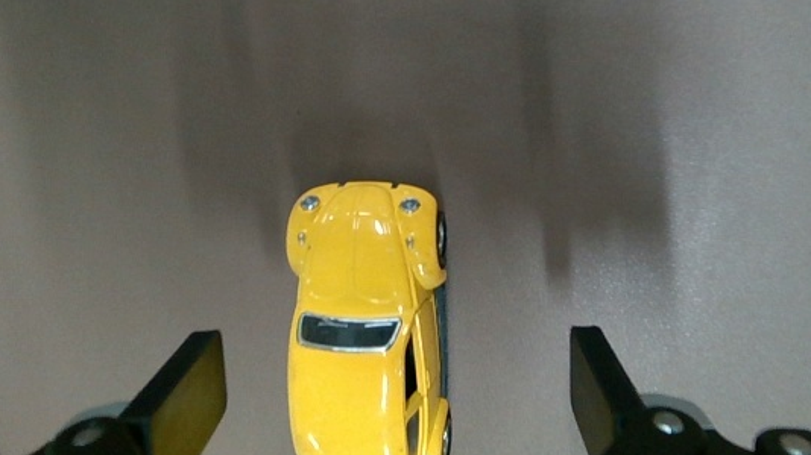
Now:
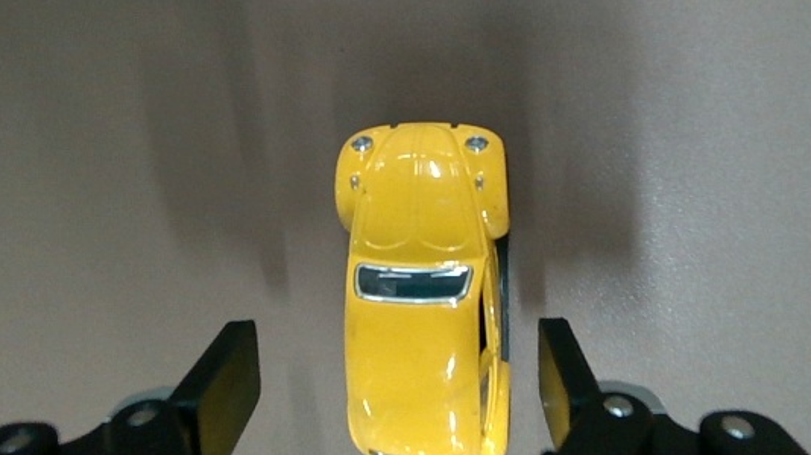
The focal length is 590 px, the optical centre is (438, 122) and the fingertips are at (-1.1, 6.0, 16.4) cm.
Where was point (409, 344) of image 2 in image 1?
[344, 388]
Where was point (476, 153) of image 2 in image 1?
[408, 215]
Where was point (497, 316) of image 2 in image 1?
[430, 358]
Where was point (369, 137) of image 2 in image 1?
[317, 196]
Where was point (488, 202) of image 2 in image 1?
[418, 259]
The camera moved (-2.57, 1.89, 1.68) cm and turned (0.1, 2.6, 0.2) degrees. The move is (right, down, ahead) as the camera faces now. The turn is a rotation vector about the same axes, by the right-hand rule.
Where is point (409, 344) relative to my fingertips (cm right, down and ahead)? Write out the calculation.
Same point in image 1: (344, 388)
Lens distortion: small
Corrected for the turn = (344, 388) rotated by (-0.1, -2.6, -0.2) degrees = (317, 392)
Shift in x = 317 - 409 = -92 px
Pixels from centre = 317 - 438 = -121 px
Depth = (focal length * move right - pixels from centre * move ahead) / shift = (590 * (-2.57) - (-121) * 1.68) / (-92) = (-1516.3 - (-203.28)) / (-92) = -1313.02 / (-92) = 14.3 cm
Right of the camera = (x - centre x) * depth / focal length = (409 - 438) * 14.3 / 590 = -0.7 cm
Down from the camera = (y - centre y) * depth / focal length = (344 - 122) * 14.3 / 590 = 5.4 cm
From the fingertips = (right, down, depth) - fingertips = (-0.7, 5.4, 14.3) - (-1.1, 6.0, 16.4) = (0.4, -0.6, -2.1) cm
If I closed now, would that point be between the fingertips? yes
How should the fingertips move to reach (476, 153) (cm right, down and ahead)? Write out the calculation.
Same point in image 1: (408, 215)
Lens distortion: small
Corrected for the turn = (408, 215) rotated by (-0.1, -2.6, -0.2) degrees = (381, 217)
Shift in x = 381 - 476 = -95 px
Pixels from centre = 381 - 438 = -57 px
Depth = (focal length * move right - pixels from centre * move ahead) / shift = (590 * (-2.57) - (-57) * 1.68) / (-95) = (-1516.3 - (-95.76)) / (-95) = -1420.54 / (-95) = 15.0 cm
Right of the camera = (x - centre x) * depth / focal length = (476 - 438) * 15.0 / 590 = 1.0 cm
Down from the camera = (y - centre y) * depth / focal length = (153 - 122) * 15.0 / 590 = 0.8 cm
From the fingertips = (right, down, depth) - fingertips = (1.0, 0.8, 15.0) - (-1.1, 6.0, 16.4) = (2.1, -5.2, -1.4) cm
If I closed now, would that point be between the fingertips? no
